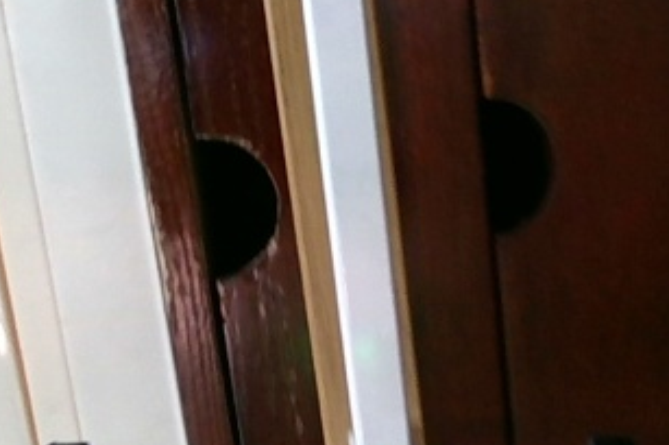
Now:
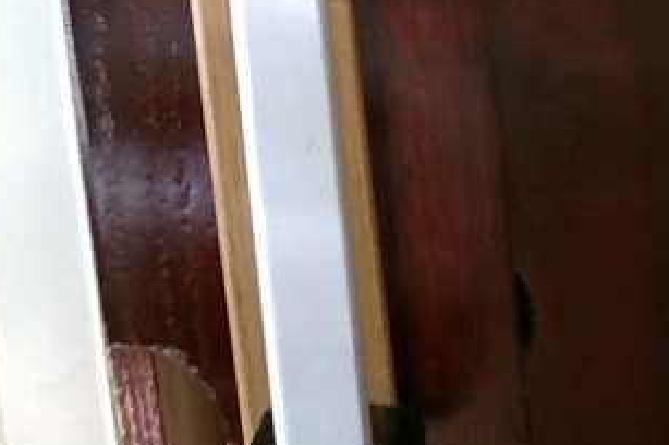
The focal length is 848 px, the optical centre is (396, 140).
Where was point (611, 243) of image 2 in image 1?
[626, 94]
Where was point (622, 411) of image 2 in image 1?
[632, 253]
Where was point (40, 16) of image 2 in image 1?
out of view
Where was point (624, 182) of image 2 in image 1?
[640, 36]
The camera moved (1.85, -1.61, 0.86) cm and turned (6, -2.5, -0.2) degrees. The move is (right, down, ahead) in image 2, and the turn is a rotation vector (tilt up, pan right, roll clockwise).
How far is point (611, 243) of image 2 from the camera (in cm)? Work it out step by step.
Same point in image 1: (626, 94)
Lens distortion: small
Without the rotation = (626, 94) rotated by (-6, 2.5, 0.2) degrees = (666, 184)
Disparity in y = 184 - 243 = -59 px
Pixels from centre = 184 - 140 = 44 px
Depth = (focal length × move down - pixels from centre × move ahead) / disparity = (848 × (-1.61) - 44 × 0.86) / (-59) = (-1365.28 - 37.84) / (-59) = -1403.12 / (-59) = 23.8 cm
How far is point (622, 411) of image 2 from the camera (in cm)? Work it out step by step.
Same point in image 1: (632, 253)
Lens distortion: small
Without the rotation = (632, 253) rotated by (-6, 2.5, 0.2) degrees = (677, 348)
Disparity in y = 348 - 411 = -63 px
Pixels from centre = 348 - 140 = 208 px
Depth = (focal length × move down - pixels from centre × move ahead) / disparity = (848 × (-1.61) - 208 × 0.86) / (-63) = (-1365.28 - 178.88) / (-63) = -1544.16 / (-63) = 24.5 cm
